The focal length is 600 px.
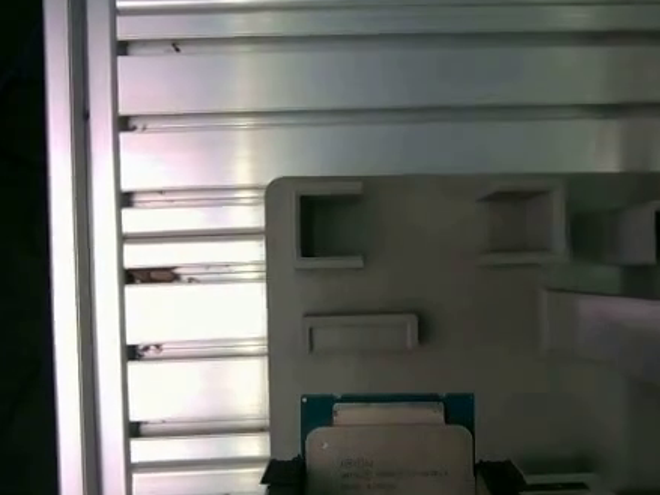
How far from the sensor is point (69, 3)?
0.314 m

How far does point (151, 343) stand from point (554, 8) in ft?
0.916

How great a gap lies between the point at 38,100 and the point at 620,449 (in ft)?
3.764

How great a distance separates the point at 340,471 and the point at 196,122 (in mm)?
222

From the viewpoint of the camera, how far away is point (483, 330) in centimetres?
30.5

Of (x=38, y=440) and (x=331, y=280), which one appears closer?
(x=331, y=280)

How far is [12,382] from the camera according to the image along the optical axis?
44.11 inches

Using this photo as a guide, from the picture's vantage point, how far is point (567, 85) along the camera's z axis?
1.032ft

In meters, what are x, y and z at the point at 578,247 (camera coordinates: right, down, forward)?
(0.131, 0.000, 0.307)

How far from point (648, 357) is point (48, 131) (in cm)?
29.6

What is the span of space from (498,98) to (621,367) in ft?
0.516

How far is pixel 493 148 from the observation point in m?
0.313

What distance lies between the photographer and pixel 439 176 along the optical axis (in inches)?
12.11

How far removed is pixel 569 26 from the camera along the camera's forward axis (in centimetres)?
31.6

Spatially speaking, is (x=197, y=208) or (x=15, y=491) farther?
(x=15, y=491)

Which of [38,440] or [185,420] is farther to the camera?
[38,440]

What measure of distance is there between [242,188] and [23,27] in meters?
1.051

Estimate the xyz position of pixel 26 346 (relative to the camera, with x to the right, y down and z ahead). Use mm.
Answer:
(-564, 185, 1121)

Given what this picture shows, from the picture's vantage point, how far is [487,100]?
31.4 cm

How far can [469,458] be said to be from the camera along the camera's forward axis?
0.144 metres

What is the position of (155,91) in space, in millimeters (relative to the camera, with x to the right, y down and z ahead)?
(-91, -82, 315)
